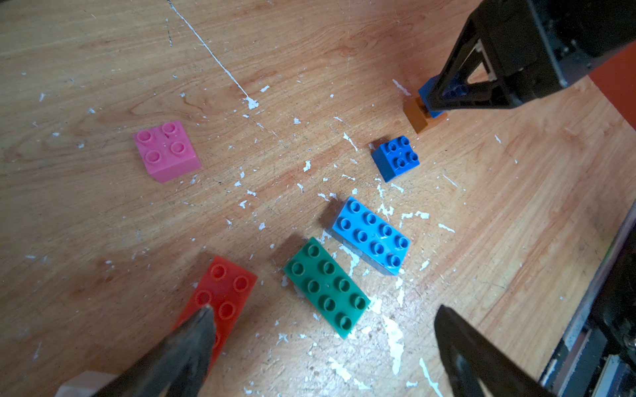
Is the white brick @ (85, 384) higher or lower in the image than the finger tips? lower
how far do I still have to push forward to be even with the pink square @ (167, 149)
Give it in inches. 3.7
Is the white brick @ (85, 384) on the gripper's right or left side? left
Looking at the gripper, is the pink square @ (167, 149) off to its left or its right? left
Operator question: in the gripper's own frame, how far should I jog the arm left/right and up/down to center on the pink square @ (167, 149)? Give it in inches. 4.4 left, 1.6 up
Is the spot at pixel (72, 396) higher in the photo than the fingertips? no
